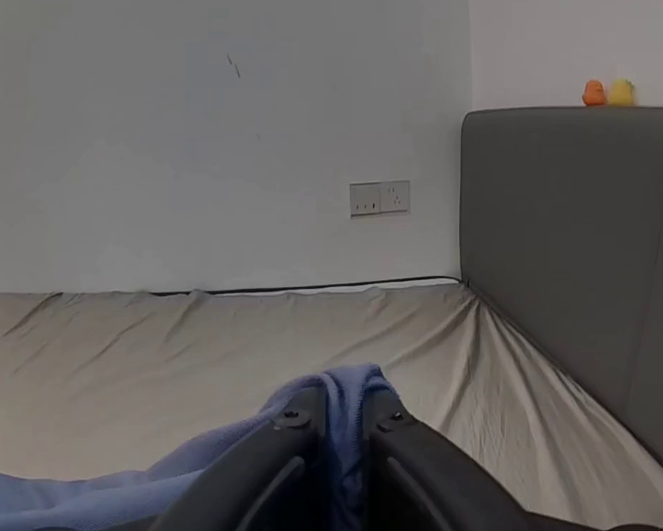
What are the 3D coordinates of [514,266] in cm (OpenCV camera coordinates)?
(40.7, 0.8, 84.1)

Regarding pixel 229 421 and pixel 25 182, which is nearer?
pixel 229 421

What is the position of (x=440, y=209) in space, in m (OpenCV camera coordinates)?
(0.322, -0.162, 1.153)

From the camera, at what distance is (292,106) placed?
40.03 inches

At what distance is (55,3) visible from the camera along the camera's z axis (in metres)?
0.823

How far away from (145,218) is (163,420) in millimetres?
636

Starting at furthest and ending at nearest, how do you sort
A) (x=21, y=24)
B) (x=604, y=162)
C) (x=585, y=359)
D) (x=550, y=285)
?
(x=21, y=24) > (x=550, y=285) > (x=585, y=359) > (x=604, y=162)

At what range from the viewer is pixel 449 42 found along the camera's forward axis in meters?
0.992

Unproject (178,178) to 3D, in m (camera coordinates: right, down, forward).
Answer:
(-0.426, -0.234, 1.048)

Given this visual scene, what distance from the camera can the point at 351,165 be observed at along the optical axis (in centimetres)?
108.7

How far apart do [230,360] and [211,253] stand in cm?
40.3

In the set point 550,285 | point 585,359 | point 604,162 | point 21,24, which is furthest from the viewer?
point 21,24

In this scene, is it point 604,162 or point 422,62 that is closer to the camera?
point 604,162

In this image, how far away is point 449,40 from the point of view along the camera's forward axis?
0.990m

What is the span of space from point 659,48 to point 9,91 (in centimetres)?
156.4

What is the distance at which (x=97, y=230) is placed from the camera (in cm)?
106.7

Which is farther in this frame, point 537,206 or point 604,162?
point 537,206

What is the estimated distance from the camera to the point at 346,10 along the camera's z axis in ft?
3.083

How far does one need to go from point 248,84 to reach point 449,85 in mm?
562

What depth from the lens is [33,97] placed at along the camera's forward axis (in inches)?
35.86

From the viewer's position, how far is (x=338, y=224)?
113.8cm

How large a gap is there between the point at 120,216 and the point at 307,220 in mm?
547

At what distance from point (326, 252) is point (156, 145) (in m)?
0.569
